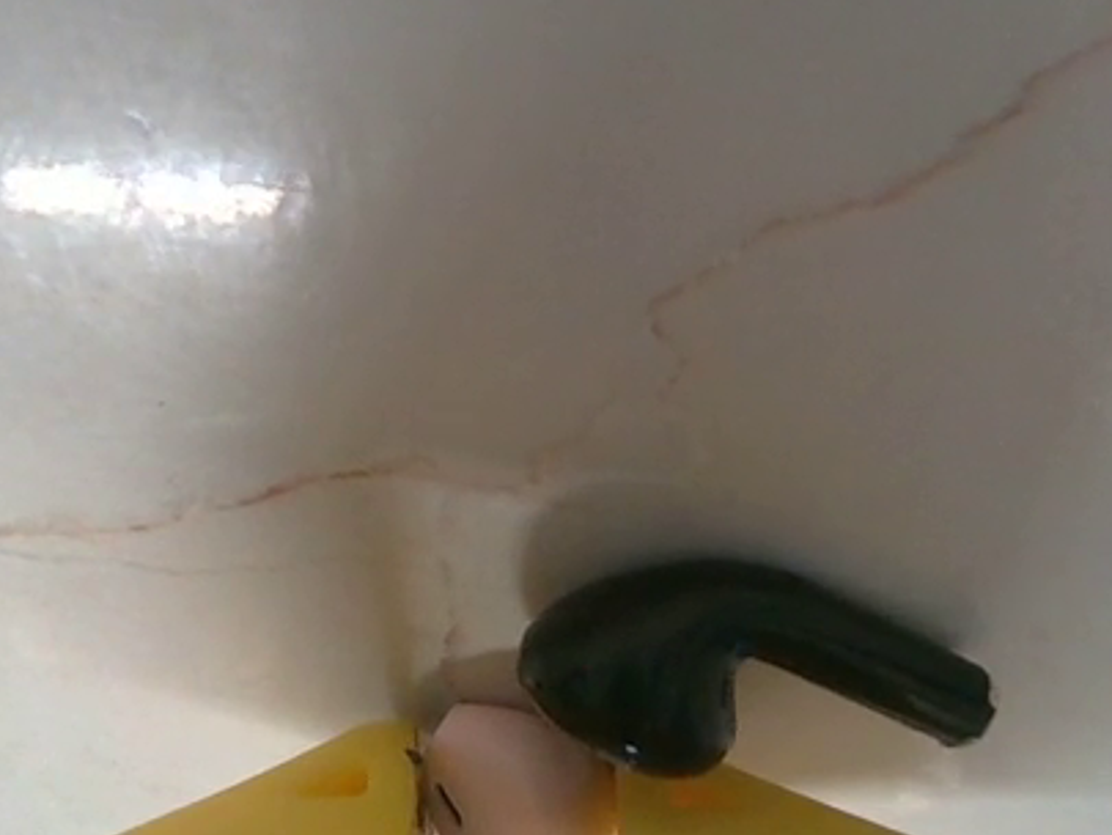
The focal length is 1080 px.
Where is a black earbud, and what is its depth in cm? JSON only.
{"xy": [630, 663], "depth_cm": 7.1}
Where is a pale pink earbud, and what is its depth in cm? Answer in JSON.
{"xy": [520, 800], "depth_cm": 8.2}
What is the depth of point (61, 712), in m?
0.10
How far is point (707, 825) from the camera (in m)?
0.07
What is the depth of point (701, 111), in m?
0.06
